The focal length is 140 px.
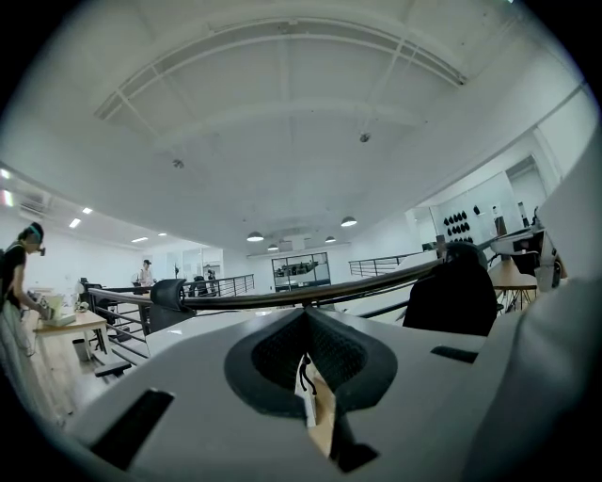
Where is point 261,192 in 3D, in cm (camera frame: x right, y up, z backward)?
(-111.6, 131.4, -373.3)

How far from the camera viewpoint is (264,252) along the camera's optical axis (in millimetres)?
7223

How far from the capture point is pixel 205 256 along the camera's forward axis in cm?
475.8

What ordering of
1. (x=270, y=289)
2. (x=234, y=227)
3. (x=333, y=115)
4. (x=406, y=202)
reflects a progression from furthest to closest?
(x=270, y=289) > (x=234, y=227) > (x=406, y=202) > (x=333, y=115)

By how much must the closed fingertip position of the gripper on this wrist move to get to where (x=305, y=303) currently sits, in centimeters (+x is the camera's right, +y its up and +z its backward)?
(1.4, -31.6, -67.5)

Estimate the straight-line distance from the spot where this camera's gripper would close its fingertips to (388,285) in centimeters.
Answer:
92.2

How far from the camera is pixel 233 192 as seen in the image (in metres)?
3.453

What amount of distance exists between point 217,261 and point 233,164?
366.7 cm

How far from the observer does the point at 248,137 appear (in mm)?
2160

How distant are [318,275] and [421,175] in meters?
6.156

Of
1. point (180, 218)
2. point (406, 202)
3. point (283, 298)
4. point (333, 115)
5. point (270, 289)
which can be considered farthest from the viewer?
point (270, 289)

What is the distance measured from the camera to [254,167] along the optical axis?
2.865 meters

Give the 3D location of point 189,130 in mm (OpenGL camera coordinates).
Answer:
(-1836, 1803, -1615)

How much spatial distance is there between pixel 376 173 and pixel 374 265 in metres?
3.205

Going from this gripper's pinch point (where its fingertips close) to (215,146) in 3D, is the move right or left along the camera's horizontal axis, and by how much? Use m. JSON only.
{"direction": "left", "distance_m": 1.589}

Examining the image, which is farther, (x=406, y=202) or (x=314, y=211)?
(x=314, y=211)

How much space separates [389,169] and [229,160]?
153.56 inches

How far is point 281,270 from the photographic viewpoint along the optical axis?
720.4cm

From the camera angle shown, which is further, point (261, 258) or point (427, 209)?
point (261, 258)

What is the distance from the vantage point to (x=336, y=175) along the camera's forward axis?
3.511 metres

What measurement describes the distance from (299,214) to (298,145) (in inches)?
113.01

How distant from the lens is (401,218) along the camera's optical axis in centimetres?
374.3

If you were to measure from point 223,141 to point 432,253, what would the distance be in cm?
450.7

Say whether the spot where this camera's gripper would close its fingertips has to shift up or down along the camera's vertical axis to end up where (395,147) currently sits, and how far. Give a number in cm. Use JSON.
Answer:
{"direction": "up", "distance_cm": 220.1}

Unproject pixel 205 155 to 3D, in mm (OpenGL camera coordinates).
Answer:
(-1860, 1637, -2211)

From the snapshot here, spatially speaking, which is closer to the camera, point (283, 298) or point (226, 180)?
point (283, 298)

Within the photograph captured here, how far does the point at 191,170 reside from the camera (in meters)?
2.385
